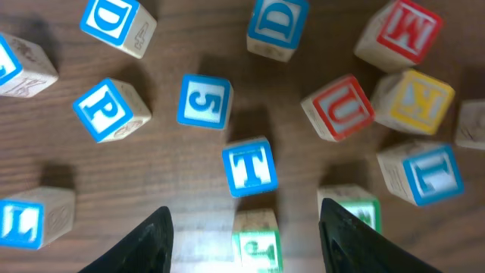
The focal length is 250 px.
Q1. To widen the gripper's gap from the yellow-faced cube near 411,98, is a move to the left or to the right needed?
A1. left

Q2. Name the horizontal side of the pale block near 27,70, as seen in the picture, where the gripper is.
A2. right

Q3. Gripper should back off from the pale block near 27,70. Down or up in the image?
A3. down

